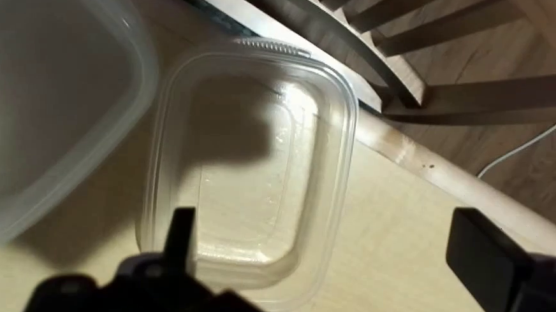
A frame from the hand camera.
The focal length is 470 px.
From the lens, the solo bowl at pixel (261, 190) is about 41 centimeters away.
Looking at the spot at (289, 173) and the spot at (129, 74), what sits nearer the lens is the spot at (129, 74).
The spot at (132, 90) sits 34 centimeters from the camera.
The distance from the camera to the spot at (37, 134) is 36 centimeters.
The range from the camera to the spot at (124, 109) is 32 centimeters.
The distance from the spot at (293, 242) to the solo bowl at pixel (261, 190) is 6 centimeters.
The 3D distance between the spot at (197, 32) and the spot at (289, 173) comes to 14 centimeters.
